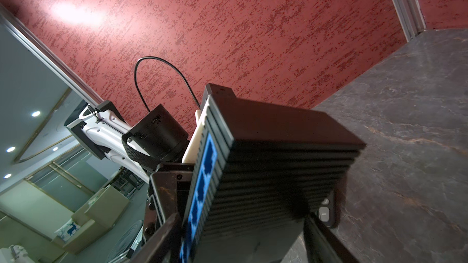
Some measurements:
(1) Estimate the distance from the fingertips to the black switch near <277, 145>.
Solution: About 6.1 cm straight-line.
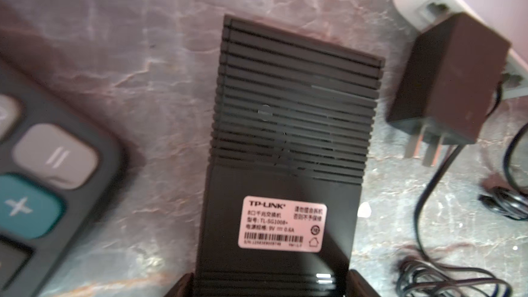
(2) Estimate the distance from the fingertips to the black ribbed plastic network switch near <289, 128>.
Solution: About 6.7 cm straight-line.
